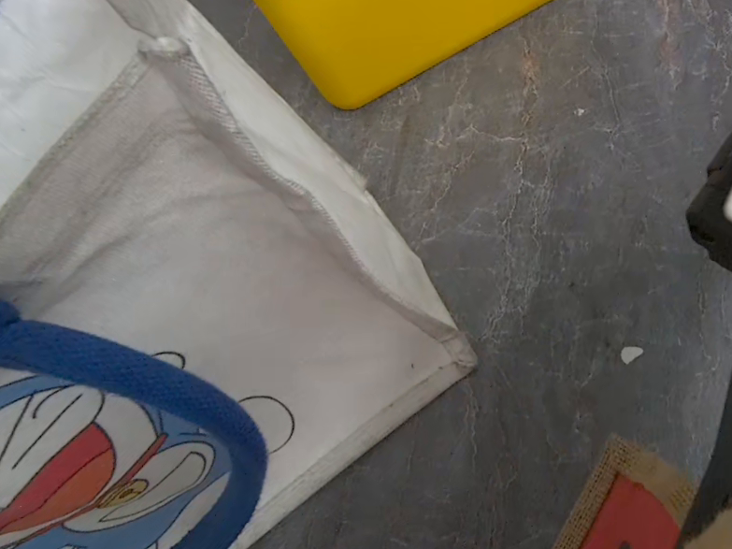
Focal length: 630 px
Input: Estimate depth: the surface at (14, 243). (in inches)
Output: Its depth is about 8.0 inches.
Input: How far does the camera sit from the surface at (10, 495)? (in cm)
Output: The surface at (10, 495) sits about 27.7 centimeters away.
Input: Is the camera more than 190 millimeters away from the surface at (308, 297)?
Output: Yes.
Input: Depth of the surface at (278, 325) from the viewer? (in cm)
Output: Roughly 28.4 centimeters from the viewpoint.
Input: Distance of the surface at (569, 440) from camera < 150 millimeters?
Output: No.
